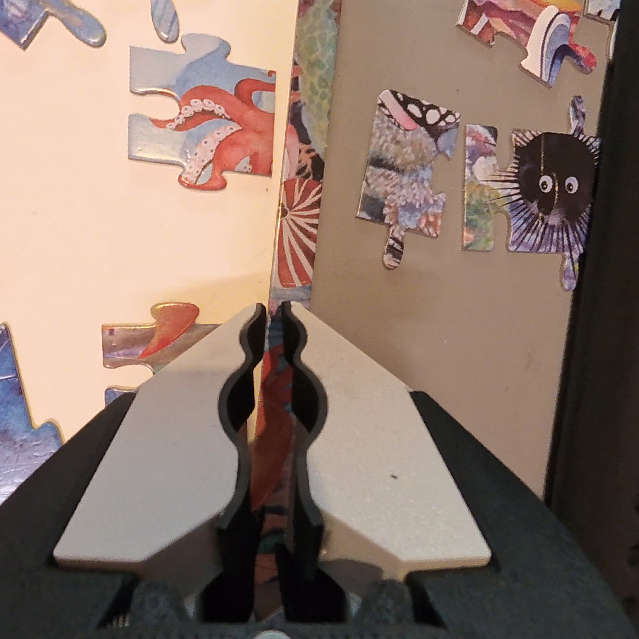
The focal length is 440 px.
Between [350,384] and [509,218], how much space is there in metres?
0.125

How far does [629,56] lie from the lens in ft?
0.646

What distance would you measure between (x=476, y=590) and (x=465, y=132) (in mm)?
165

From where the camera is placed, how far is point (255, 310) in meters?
0.126

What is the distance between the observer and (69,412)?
0.434 feet

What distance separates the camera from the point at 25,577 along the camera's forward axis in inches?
2.15

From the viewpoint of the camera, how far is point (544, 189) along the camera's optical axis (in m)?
0.193

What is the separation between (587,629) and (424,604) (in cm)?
1.9

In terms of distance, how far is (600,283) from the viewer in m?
0.191

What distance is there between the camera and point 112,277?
0.138 metres

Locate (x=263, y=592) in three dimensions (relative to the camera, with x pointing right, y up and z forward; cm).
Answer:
(-2.1, -10.0, 15.3)

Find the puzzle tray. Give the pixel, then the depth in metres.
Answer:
[22,180], 0.129 metres

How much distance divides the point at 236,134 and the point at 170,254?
0.046m

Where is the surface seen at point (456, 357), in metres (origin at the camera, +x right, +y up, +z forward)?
(0.053, -0.016, 0.181)

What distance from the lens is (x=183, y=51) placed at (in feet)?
0.478
